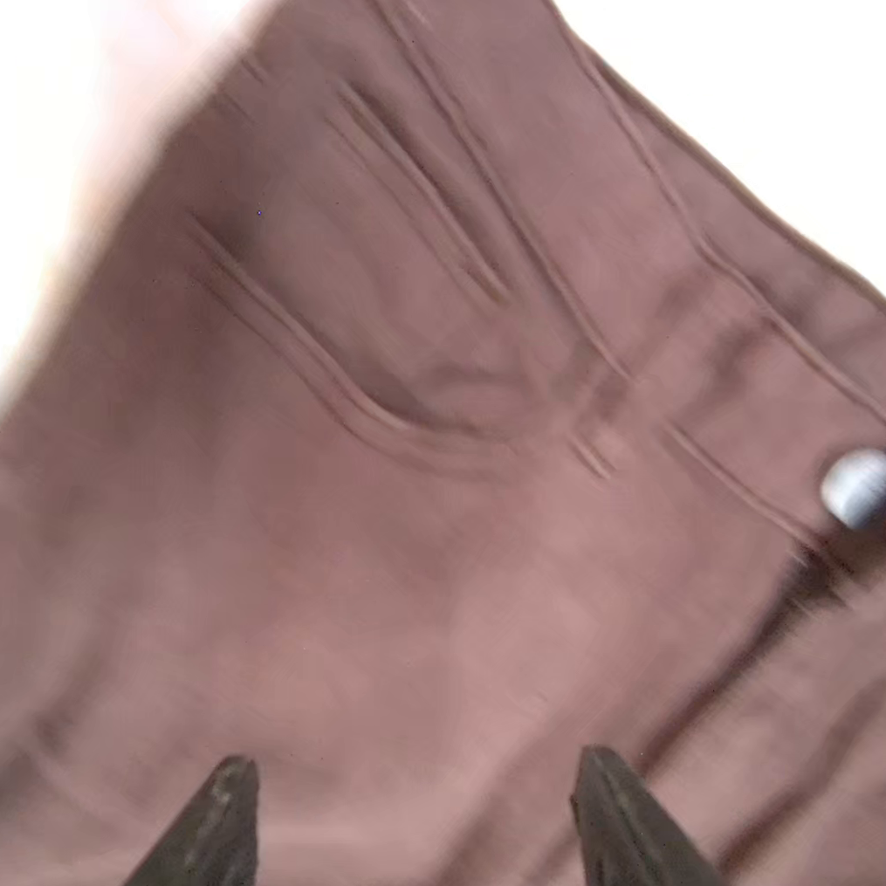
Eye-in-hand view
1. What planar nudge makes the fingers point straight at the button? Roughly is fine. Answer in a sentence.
I'd say 12 centimetres right and 2 centimetres up.
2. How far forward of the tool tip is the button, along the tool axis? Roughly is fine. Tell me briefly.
7 centimetres or so.
